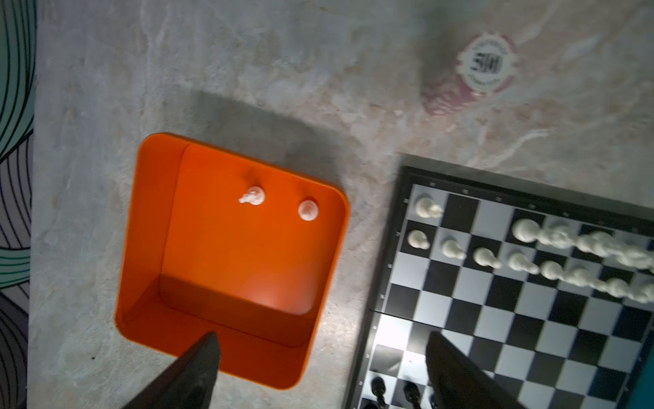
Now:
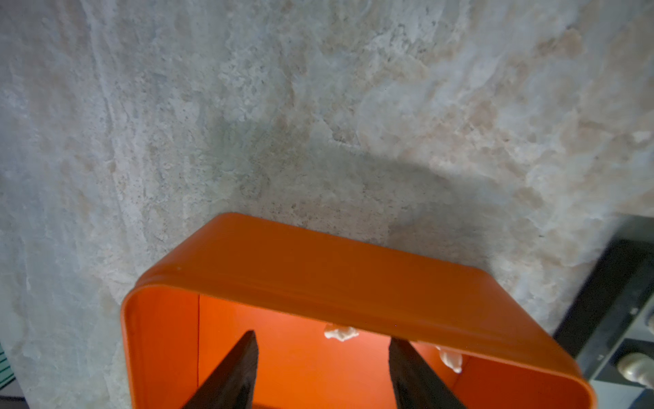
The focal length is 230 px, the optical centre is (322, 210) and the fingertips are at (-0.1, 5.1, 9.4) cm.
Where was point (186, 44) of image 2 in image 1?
[191, 56]
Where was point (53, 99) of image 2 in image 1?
[121, 76]
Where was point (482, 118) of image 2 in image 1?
[325, 99]
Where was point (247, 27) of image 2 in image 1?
[219, 52]
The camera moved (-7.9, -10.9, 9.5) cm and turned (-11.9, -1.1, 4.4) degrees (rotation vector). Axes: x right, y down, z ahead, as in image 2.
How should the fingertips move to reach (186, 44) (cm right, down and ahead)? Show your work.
In image 1: (191, 56)
Lens distortion: small, but non-square pixels can throw off triangulation
Depth: about 10.8 cm
Right of the camera: about -6.4 cm
Down from the camera: about -7.3 cm
From the fingertips = (right, down, depth) - fingertips = (-6.4, -7.3, 10.8) - (-0.1, 5.1, 9.4) = (-6.3, -12.4, 1.4) cm
Would closing now pinch that exact spot? no
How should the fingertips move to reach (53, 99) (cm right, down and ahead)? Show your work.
In image 1: (121, 76)
Lens distortion: small, but non-square pixels can throw off triangulation
Depth: about 12.0 cm
Right of the camera: about -14.0 cm
Down from the camera: about -5.5 cm
From the fingertips = (right, down, depth) - fingertips = (-14.0, -5.5, 12.0) - (-0.1, 5.1, 9.4) = (-13.9, -10.6, 2.6) cm
Would closing now pinch that exact spot? no
